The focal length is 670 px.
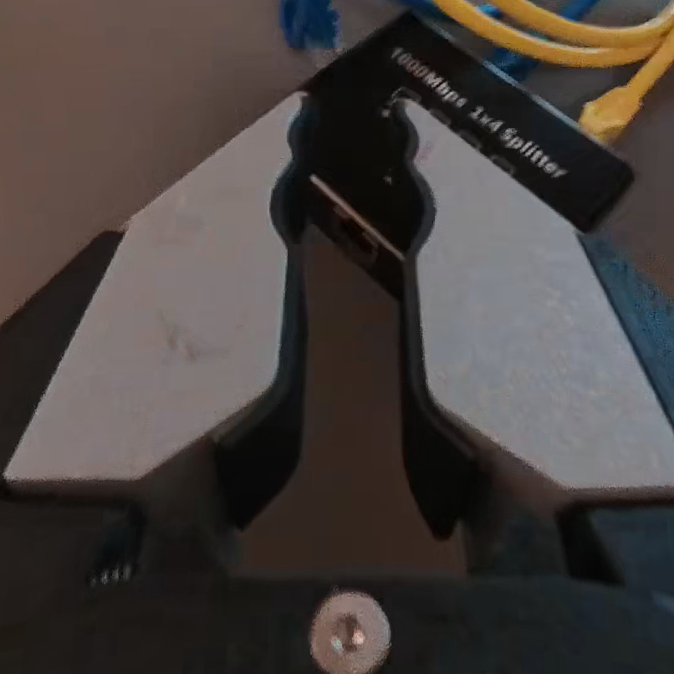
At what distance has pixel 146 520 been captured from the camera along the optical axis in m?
0.069

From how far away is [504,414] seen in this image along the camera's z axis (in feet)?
0.243

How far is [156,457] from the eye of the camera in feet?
0.235

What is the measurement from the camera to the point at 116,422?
0.074m

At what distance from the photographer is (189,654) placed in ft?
0.186

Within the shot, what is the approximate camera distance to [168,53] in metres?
0.216

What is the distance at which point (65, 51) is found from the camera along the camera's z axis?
8.53 inches
